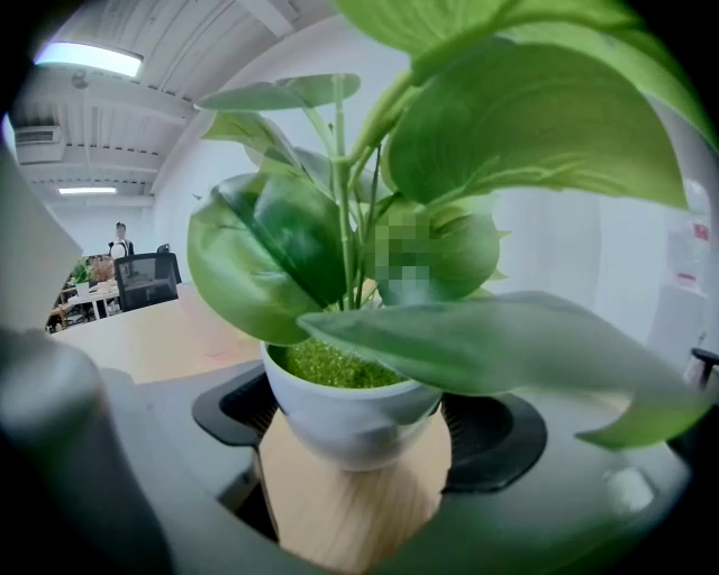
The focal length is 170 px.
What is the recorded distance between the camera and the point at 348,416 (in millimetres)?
62

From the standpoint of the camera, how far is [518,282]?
1.660ft

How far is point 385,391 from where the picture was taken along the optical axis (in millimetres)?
59

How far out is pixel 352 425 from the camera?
64mm

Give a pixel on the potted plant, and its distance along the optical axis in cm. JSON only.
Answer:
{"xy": [349, 412], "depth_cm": 6.1}

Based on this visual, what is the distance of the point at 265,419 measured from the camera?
79mm

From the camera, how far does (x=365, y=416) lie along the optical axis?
6.2 centimetres

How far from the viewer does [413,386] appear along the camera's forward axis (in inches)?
2.38
